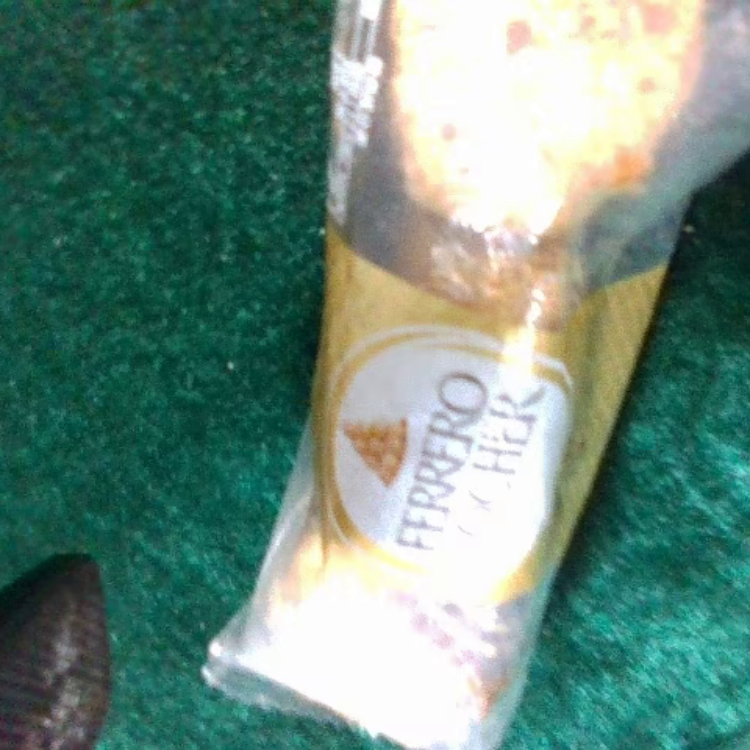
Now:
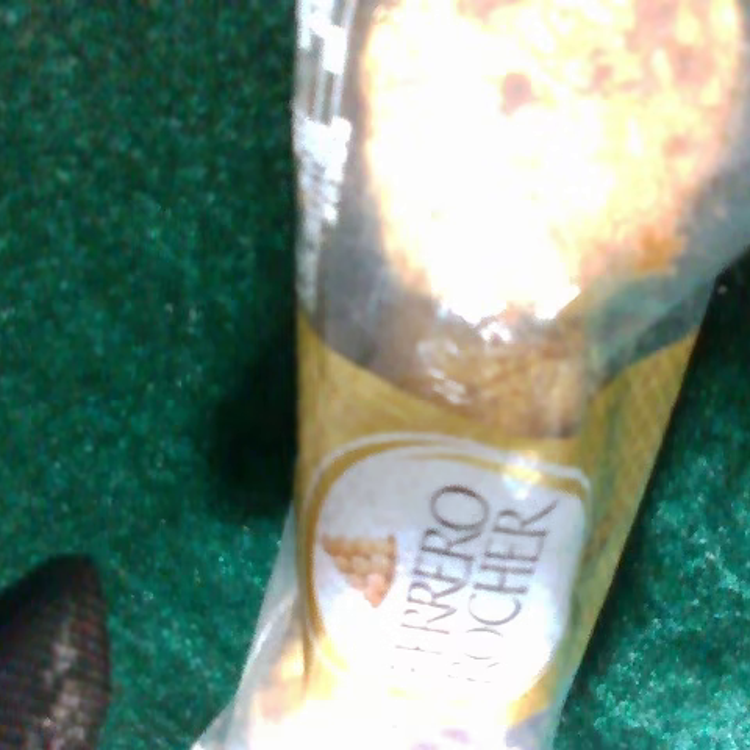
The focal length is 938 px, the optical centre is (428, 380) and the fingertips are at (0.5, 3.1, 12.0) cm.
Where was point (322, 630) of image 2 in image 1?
[341, 510]
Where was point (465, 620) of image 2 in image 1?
[463, 498]
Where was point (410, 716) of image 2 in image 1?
[413, 588]
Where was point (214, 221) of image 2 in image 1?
[250, 159]
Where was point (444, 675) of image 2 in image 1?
[444, 550]
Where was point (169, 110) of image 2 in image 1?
[217, 59]
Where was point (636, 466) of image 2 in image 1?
[612, 380]
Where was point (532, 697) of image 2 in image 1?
[518, 577]
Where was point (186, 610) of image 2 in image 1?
[206, 524]
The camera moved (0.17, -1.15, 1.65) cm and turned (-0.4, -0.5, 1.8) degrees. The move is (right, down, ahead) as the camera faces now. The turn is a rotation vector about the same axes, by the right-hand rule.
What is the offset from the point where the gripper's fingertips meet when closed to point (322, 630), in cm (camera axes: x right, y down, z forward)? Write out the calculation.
Same point in image 1: (341, 510)
Lens distortion: small
With the camera's turn undone = (341, 510) rotated by (0.4, 0.5, -1.8) degrees = (353, 506)
Shift in y = 506 − 630 = -124 px
Pixels from centre = 506 − 380 = 126 px
Depth = (focal length × move down − pixels from centre × move ahead) ÷ shift = (938 × (-1.15) − 126 × 1.65) ÷ (-124) = (-1078.7 − 207.9) ÷ (-124) = -1286.6 ÷ (-124) = 10.4 cm
Right of the camera = (x − centre x) × depth ÷ focal length = (322 − 428) × 10.4 ÷ 938 = -1.2 cm
Down from the camera = (y − centre y) × depth ÷ focal length = (630 − 380) × 10.4 ÷ 938 = 2.8 cm
Offset = (right, down, depth) − fingertips = (-1.2, 2.8, 10.4) − (0.5, 3.1, 12.0) = (-1.7, -0.3, -1.6) cm
Between the fingers? yes
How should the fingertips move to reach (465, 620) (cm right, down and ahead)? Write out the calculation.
Same point in image 1: (463, 498)
Lens distortion: small
With the camera's turn undone = (463, 498) rotated by (0.4, 0.5, -1.8) degrees = (475, 490)
Shift in y = 490 − 620 = -130 px
Pixels from centre = 490 − 380 = 110 px
Depth = (focal length × move down − pixels from centre × move ahead) ÷ shift = (938 × (-1.15) − 110 × 1.65) ÷ (-130) = (-1078.7 − 181.5) ÷ (-130) = -1260.2 ÷ (-130) = 9.7 cm
Right of the camera = (x − centre x) × depth ÷ focal length = (465 − 428) × 9.7 ÷ 938 = 0.4 cm
Down from the camera = (y − centre y) × depth ÷ focal length = (620 − 380) × 9.7 ÷ 938 = 2.5 cm
Offset = (right, down, depth) − fingertips = (0.4, 2.5, 9.7) − (0.5, 3.1, 12.0) = (-0.1, -0.6, -2.3) cm
Between the fingers? maybe
